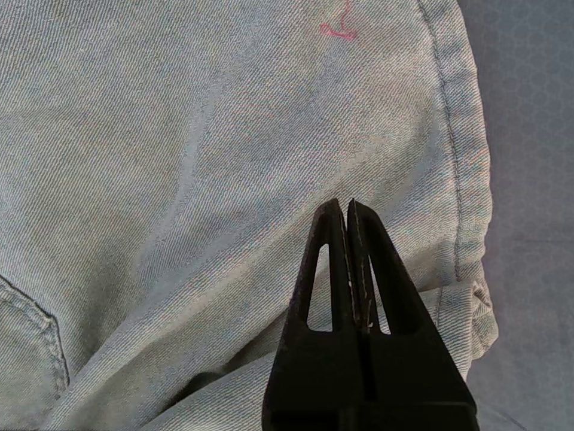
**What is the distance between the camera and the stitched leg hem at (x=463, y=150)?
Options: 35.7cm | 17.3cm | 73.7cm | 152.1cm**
17.3cm

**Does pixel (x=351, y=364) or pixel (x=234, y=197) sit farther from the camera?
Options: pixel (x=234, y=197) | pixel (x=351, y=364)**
pixel (x=234, y=197)

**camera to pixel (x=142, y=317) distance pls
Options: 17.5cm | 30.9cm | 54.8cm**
17.5cm

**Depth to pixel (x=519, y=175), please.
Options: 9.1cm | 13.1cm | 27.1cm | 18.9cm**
18.9cm

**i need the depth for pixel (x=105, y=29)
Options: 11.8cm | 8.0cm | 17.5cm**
17.5cm

